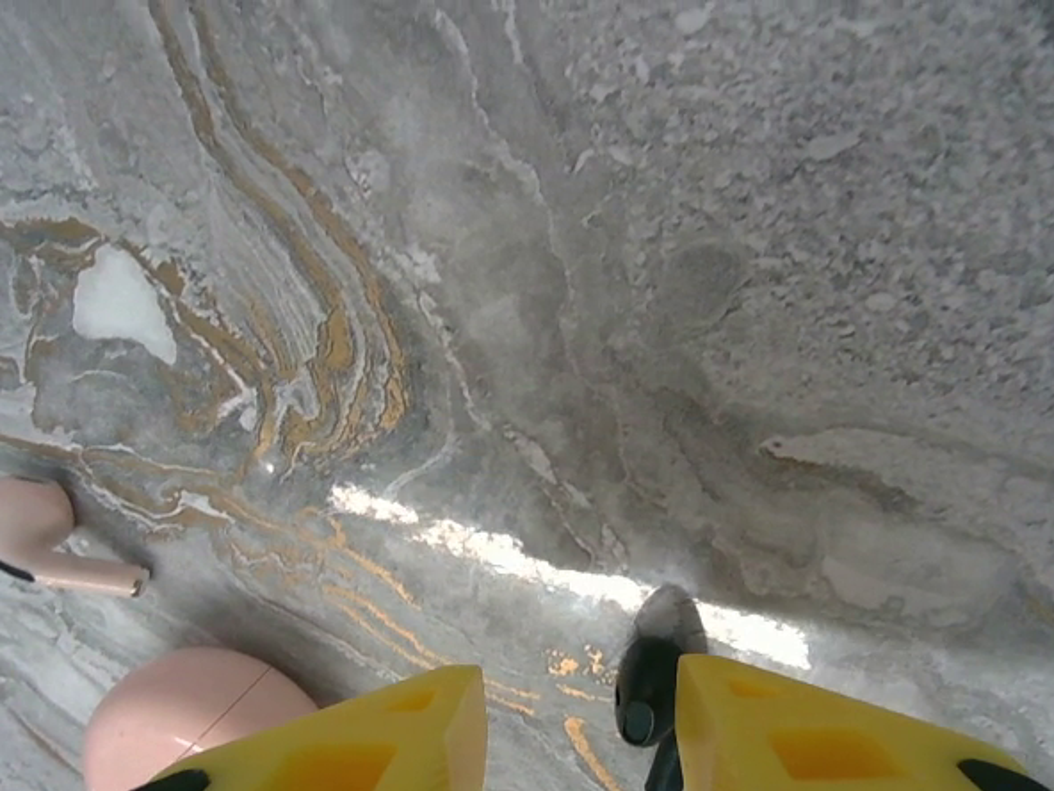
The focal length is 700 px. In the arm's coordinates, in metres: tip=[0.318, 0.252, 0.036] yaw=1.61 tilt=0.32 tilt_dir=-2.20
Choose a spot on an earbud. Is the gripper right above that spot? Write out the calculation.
Earbud: at (38, 515)
Going straight down, the gripper lands at: (611, 617)
Offset right in the picture ≈ -0.108 m
Offset up in the picture ≈ 0.011 m
Picture right, in the arm's axes = (cos(yaw), sin(yaw)) = (cos(1.61), sin(1.61)) = (-0.039, 0.999)
Picture up, in the arm's axes = (-sin(yaw), cos(yaw)) = (-0.999, -0.039)
Move = offset right · picture right + offset up · picture up = -0.108 · (-0.039, 0.999) + 0.011 · (-0.999, -0.039) = (-0.007, -0.108) m
Target = tip + move = (0.318, 0.252) + (-0.007, -0.108) = (0.311, 0.144) m
Distance to move = √((-0.007)² + (-0.108)²) = 0.108 m
Lined up (within 0.02 m)? 0.108 ≥ 0.02, so no
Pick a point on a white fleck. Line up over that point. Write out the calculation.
White fleck: at (116, 298)
Going straight down, the gripper lands at: (611, 617)
Offset right in the picture ≈ -0.086 m
Offset up in the picture ≈ 0.050 m
Picture right, in the arm's axes = (cos(yaw), sin(yaw)) = (cos(1.61), sin(1.61)) = (-0.039, 0.999)
Picture up, in the arm's axes = (-sin(yaw), cos(yaw)) = (-0.999, -0.039)
Move = offset right · picture right + offset up · picture up = -0.086 · (-0.039, 0.999) + 0.050 · (-0.999, -0.039) = (-0.047, -0.088) m
Target = tip + move = (0.318, 0.252) + (-0.047, -0.088) = (0.271, 0.164) m
Distance to move = √((-0.047)² + (-0.088)²) = 0.100 m
Lined up already (within 0.02 m)? 0.100 ≥ 0.02, so no
